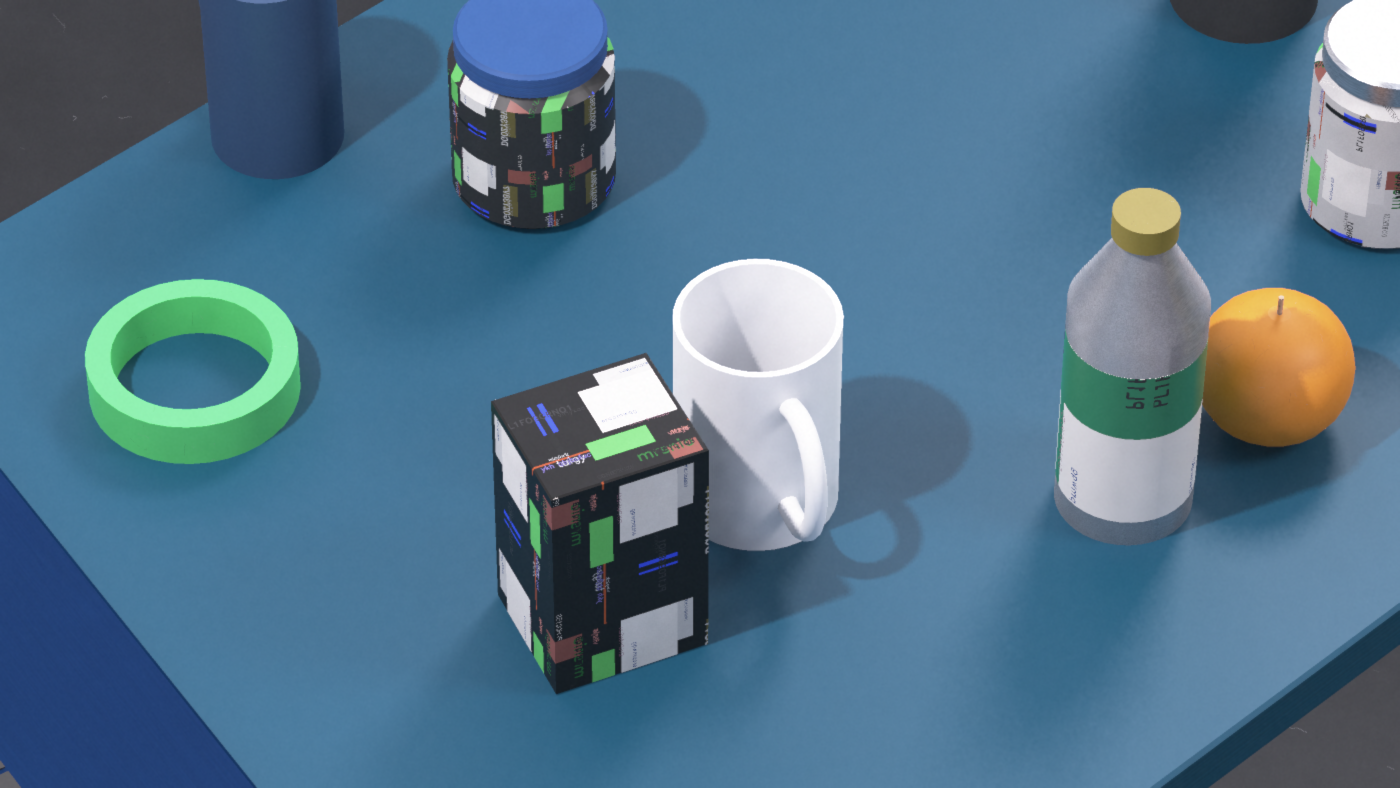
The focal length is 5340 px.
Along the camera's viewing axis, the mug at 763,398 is 237 cm out.
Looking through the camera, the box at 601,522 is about 232 cm away.
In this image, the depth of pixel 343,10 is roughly 371 cm.
